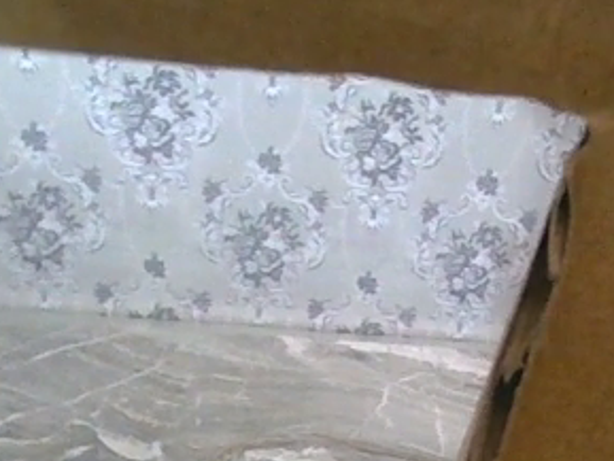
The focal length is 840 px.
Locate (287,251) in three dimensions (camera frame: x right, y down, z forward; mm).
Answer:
(-9, 12, 464)

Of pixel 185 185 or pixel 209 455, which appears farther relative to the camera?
pixel 185 185

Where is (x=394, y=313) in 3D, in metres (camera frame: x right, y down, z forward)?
(0.050, 0.048, 0.477)

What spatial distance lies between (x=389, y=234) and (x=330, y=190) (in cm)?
4.1

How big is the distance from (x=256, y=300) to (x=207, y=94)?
115 mm

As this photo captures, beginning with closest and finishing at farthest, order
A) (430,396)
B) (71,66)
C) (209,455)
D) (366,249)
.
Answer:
(209,455) → (430,396) → (71,66) → (366,249)

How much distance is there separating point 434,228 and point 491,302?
0.06 meters

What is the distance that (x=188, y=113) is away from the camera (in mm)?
439

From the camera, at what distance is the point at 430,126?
17.25 inches

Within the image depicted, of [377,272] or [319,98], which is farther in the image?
[377,272]

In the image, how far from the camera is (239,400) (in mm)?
378

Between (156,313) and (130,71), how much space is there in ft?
0.43

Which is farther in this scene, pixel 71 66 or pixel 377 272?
pixel 377 272

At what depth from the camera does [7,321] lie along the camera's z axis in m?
0.43

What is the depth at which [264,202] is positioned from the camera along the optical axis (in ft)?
1.49

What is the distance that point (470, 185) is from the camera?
449 mm

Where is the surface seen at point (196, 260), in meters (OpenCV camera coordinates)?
(-0.059, 0.017, 0.467)

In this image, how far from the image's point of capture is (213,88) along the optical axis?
17.07 inches

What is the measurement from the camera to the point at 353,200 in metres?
0.45

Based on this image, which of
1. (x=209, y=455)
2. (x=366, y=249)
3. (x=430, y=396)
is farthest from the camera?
(x=366, y=249)

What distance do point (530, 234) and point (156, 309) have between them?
8.37 inches

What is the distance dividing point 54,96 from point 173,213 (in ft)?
0.26

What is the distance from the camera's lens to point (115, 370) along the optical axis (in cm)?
39.5
